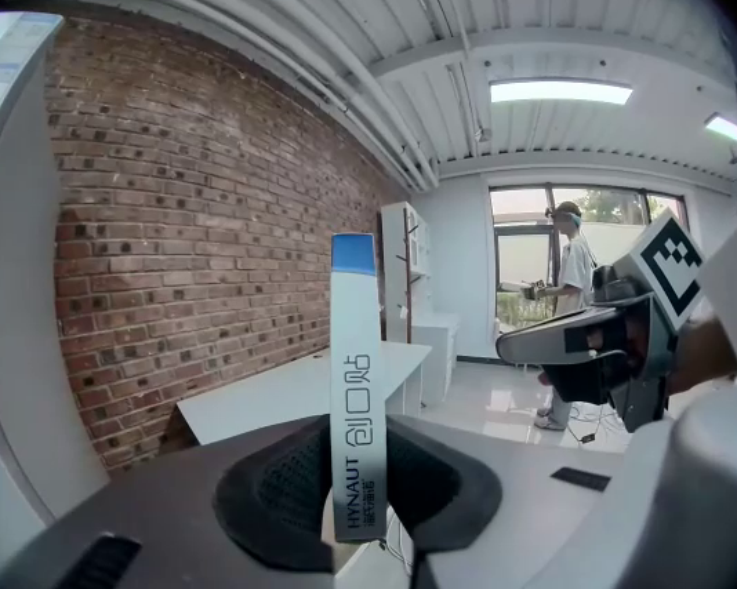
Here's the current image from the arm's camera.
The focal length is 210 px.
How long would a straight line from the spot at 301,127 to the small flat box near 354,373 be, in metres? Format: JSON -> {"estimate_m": 1.607}
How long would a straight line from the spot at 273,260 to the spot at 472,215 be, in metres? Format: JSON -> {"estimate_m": 2.777}
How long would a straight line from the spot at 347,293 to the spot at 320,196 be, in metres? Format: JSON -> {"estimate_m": 1.409}
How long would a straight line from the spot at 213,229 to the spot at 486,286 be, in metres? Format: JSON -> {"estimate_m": 2.958}
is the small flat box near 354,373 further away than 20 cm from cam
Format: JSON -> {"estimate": false}
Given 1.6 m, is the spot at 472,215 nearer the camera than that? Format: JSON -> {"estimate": false}
